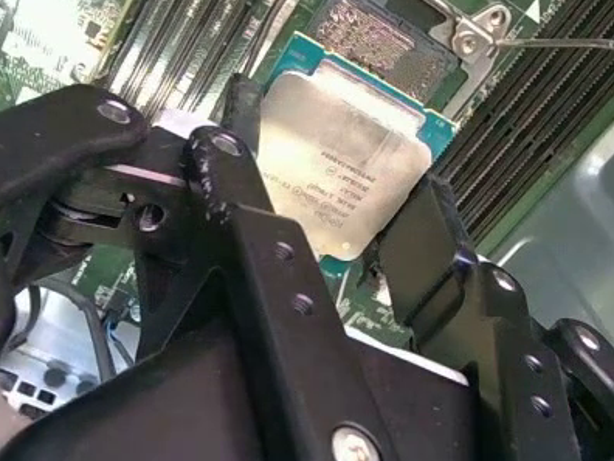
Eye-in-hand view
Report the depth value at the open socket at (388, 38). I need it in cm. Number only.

21

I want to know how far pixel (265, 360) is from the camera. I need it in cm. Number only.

7

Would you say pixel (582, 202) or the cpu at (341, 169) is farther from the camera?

pixel (582, 202)

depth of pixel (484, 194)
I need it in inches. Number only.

10

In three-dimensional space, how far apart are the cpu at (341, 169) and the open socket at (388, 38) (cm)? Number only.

9

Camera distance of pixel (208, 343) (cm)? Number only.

8

